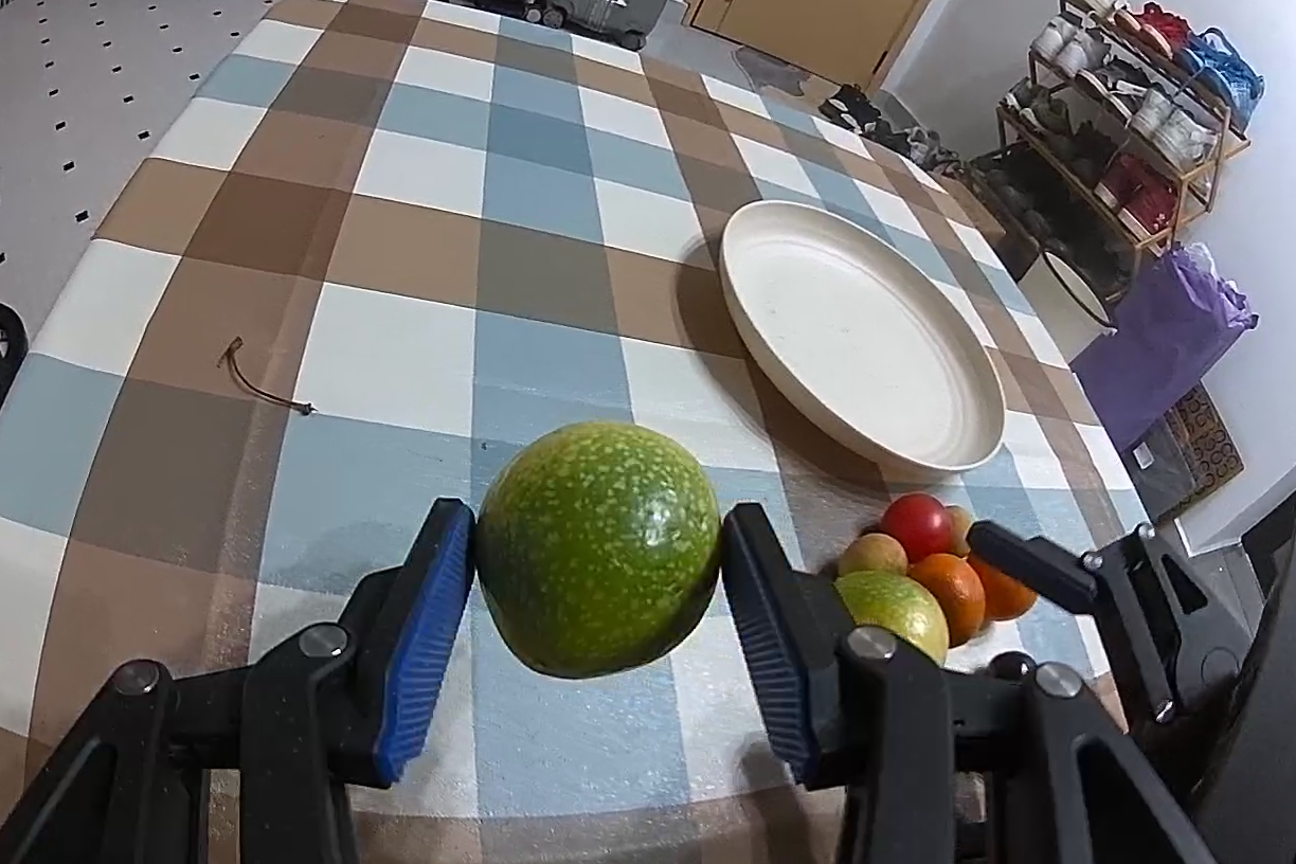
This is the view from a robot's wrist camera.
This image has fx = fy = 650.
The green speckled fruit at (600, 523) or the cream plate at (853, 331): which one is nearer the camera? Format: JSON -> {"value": "green speckled fruit"}
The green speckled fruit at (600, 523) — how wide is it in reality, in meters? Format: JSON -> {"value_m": 0.043}
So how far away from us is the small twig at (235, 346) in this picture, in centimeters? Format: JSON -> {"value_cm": 21.3}
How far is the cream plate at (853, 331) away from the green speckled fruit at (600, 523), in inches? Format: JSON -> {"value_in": 11.7}
